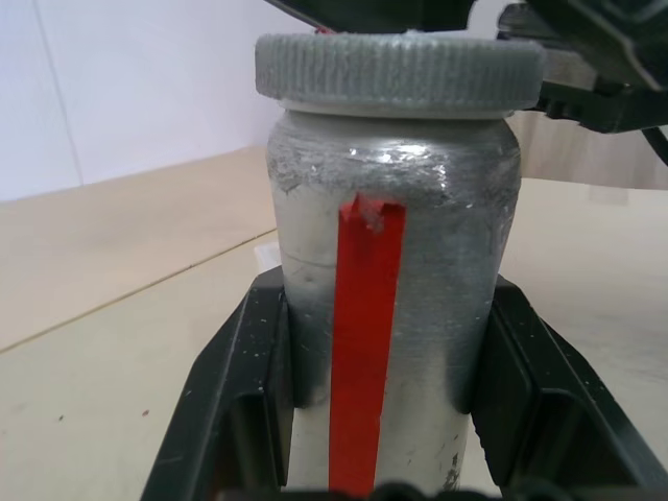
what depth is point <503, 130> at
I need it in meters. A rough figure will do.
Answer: approximately 0.06 meters
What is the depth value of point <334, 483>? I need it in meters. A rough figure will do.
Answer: approximately 0.08 meters
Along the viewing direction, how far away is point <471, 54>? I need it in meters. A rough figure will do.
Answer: approximately 0.05 meters
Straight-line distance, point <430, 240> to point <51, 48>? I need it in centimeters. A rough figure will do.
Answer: approximately 75 centimeters
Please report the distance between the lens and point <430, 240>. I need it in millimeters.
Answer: approximately 60 millimeters
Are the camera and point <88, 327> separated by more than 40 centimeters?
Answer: nope
